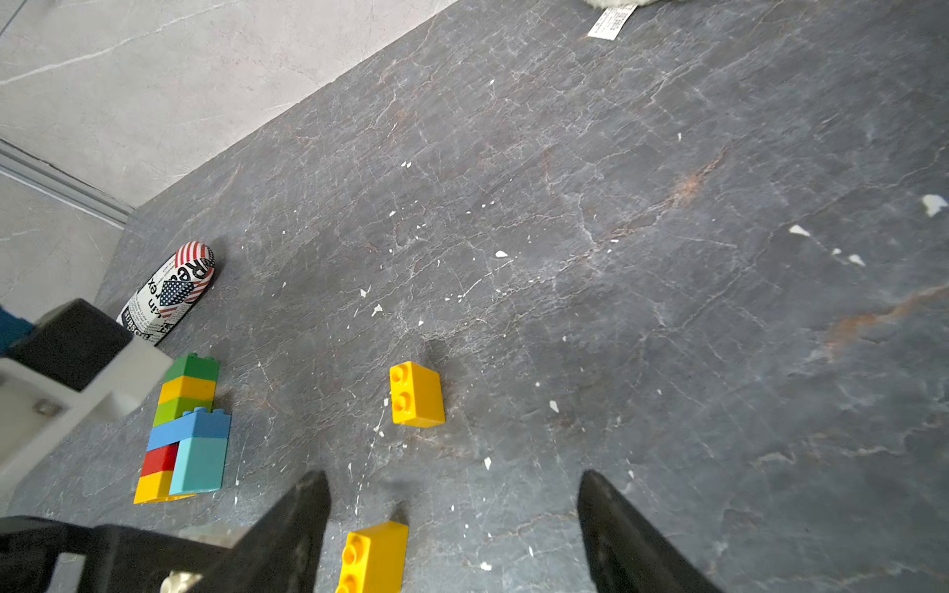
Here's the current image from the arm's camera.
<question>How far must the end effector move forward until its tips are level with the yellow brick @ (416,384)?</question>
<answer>0.094 m</answer>
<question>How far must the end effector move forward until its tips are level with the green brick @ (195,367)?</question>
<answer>0.195 m</answer>
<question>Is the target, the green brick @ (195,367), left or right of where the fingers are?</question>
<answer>Left</answer>
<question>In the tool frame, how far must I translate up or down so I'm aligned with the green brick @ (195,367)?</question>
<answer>Down by 0.113 m</answer>
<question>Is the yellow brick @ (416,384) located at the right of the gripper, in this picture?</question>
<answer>No</answer>
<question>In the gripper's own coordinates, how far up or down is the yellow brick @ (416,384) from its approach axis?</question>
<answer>Down by 0.045 m</answer>
